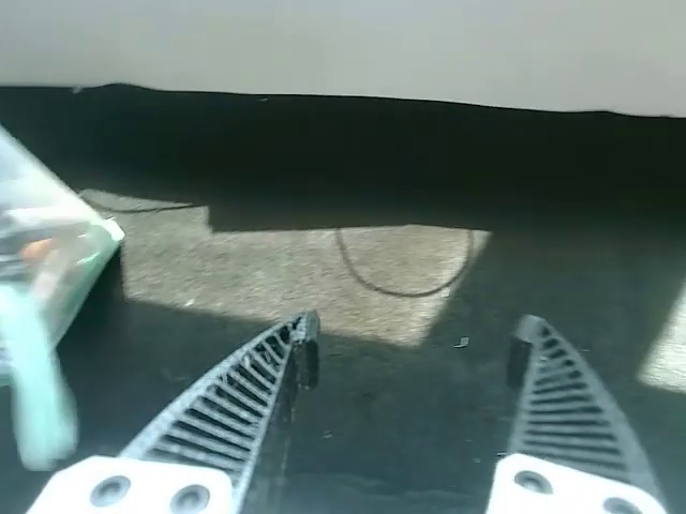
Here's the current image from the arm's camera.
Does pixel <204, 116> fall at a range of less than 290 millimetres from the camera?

nope

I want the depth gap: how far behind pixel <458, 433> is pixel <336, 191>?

approximately 91 millimetres

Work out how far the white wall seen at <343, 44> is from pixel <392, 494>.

approximately 307 millimetres

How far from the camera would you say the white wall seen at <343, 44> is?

approximately 351 millimetres

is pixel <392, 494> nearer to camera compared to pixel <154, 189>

yep

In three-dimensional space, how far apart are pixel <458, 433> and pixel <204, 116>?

approximately 352 millimetres

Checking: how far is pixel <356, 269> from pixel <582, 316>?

approximately 161 millimetres

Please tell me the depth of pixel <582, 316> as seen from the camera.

approximately 335 millimetres

